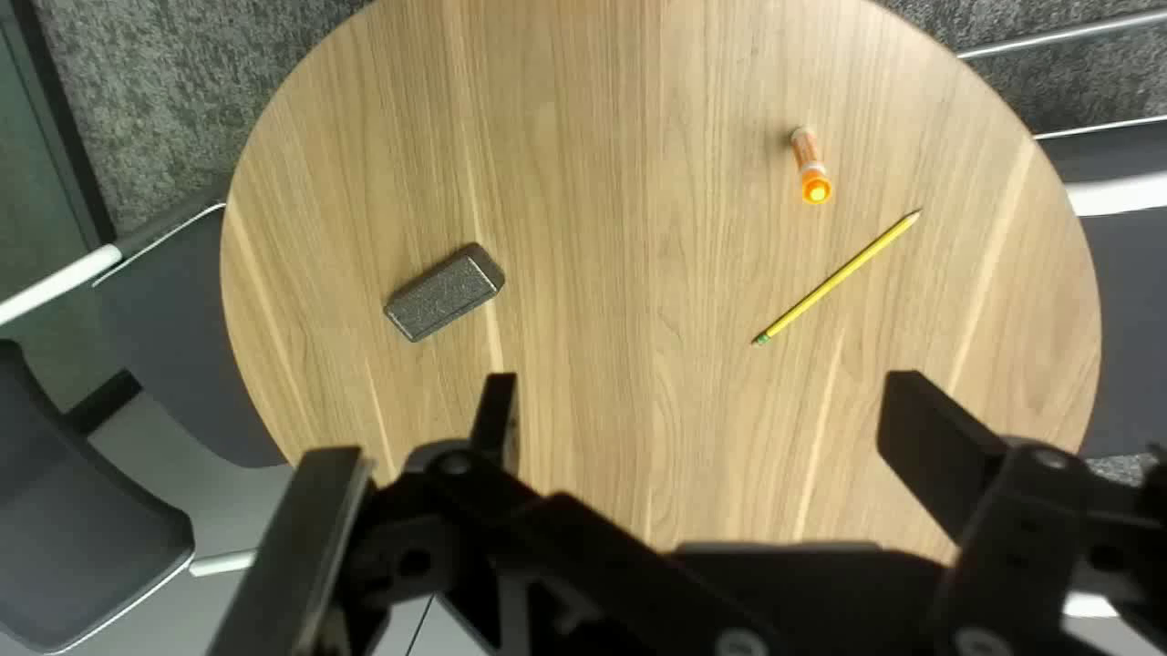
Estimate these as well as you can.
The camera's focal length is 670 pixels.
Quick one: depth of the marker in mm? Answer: Its depth is about 498 mm.
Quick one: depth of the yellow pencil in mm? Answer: Its depth is about 593 mm.
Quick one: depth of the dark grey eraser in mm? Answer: Its depth is about 663 mm.
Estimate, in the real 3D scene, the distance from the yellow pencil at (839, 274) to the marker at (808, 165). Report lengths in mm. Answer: Straight line: 134 mm.
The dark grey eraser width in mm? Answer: It's about 58 mm across.
